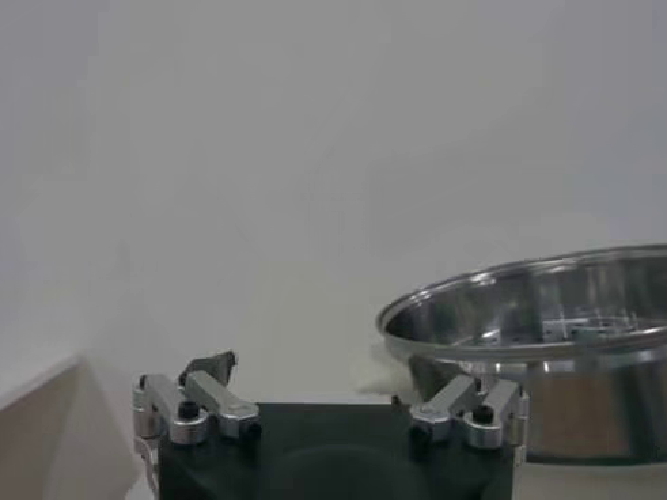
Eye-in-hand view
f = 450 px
Depth-wise, how much farther is pixel x=94, y=192 than pixel x=565, y=314? Tell me briefly. 18.5cm more distance.
Depth-wise, how much farther is pixel x=395, y=185 than pixel x=632, y=454? Tell me briefly. 41.2cm more distance.
In this image, which is closer: pixel x=560, y=347 or pixel x=478, y=241? Answer in a sentence. Pixel x=560, y=347 is closer.
how far away is pixel x=617, y=430 from the camera in this shot
Answer in a sentence. It's 26.7cm away.
How long would a straight line from pixel x=617, y=430 to pixel x=565, y=314 be? Tell me briefly. Best guess: 25.6cm.
